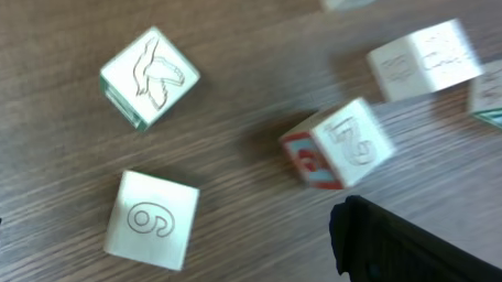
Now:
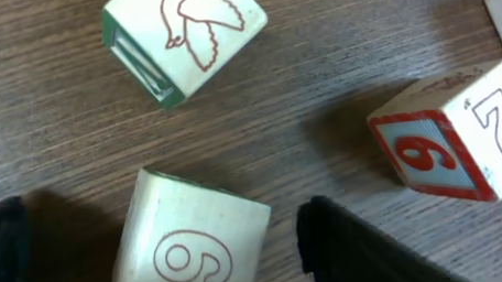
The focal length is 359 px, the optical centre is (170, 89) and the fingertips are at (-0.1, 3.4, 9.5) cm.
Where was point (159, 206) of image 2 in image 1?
[130, 189]
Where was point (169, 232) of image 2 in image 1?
[136, 203]
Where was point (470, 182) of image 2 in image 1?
[332, 178]
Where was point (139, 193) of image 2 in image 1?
[121, 184]
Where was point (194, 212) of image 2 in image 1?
[151, 192]
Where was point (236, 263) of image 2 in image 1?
[176, 222]
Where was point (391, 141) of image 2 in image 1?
[295, 153]
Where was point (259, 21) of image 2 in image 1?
[194, 77]
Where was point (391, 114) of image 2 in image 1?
[290, 134]
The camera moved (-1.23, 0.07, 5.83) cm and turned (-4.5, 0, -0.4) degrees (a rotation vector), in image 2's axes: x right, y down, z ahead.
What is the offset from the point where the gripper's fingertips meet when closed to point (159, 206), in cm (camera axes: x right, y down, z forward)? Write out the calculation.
In image 1: (130, 189)
Lens distortion: small
Without the rotation = (130, 189) rotated by (4.5, 0, 0.4) degrees = (130, 159)
Shift in y = 159 - 206 = -47 px
Pixels from centre = 159 - 89 = 70 px
Depth = (focal length · move down - pixels from centre · move ahead) / shift = (359 · 0.07 - 70 · 5.83) / (-47) = (25.13 - 408.1) / (-47) = -382.97 / (-47) = 8.1 cm
Right of the camera = (x - centre x) · depth / focal length = (159 - 170) · 8.1 / 359 = -0.2 cm
Down from the camera = (y - centre y) · depth / focal length = (206 - 89) · 8.1 / 359 = 2.6 cm
From the fingertips = (right, down, depth) - fingertips = (-0.2, 2.6, 8.1) - (-0.1, 3.4, 9.5) = (-0.1, -0.8, -1.4) cm
Is that point where the fingertips would close? maybe
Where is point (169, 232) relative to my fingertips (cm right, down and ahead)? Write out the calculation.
In image 1: (136, 203)
Lens distortion: small
Without the rotation = (136, 203) rotated by (4.5, 0, 0.4) degrees = (136, 172)
Shift in y = 172 - 232 = -60 px
Pixels from centre = 172 - 89 = 83 px
Depth = (focal length · move down - pixels from centre · move ahead) / shift = (359 · 0.07 - 83 · 5.83) / (-60) = (25.13 - 483.89) / (-60) = -458.76 / (-60) = 7.6 cm
Right of the camera = (x - centre x) · depth / focal length = (169 - 170) · 7.6 / 359 = 0.0 cm
Down from the camera = (y - centre y) · depth / focal length = (232 - 89) · 7.6 / 359 = 3.0 cm
From the fingertips = (right, down, depth) - fingertips = (0.0, 3.0, 7.6) - (-0.1, 3.4, 9.5) = (0.1, -0.4, -1.9) cm
Is that point where the fingertips would close? maybe
